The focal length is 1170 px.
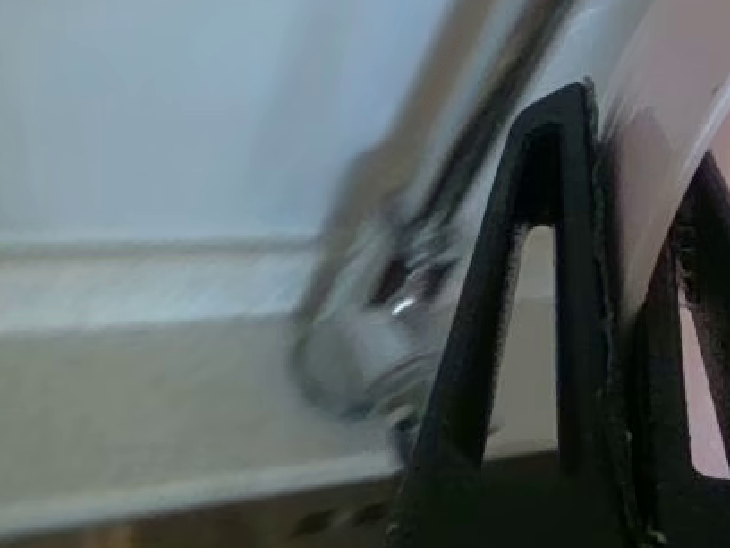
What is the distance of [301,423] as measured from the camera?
0.583 meters

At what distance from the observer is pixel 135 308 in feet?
1.924

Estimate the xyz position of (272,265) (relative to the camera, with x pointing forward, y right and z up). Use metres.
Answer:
(0.601, -0.045, 0.005)

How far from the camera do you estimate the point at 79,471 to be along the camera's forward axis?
528 millimetres

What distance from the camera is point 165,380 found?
0.578 meters

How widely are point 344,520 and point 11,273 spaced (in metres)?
0.191

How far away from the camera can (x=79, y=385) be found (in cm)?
56.2

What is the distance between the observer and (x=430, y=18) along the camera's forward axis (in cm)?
50.2

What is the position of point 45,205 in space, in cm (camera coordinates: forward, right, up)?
(52.3, -13.7, 3.1)

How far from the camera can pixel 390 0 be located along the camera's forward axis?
486 mm

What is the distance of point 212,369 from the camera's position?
0.591 metres

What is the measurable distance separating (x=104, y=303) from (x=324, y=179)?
12.1cm

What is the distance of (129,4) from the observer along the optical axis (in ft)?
1.477

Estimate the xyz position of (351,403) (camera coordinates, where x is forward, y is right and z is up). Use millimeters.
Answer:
(580, -5, -62)
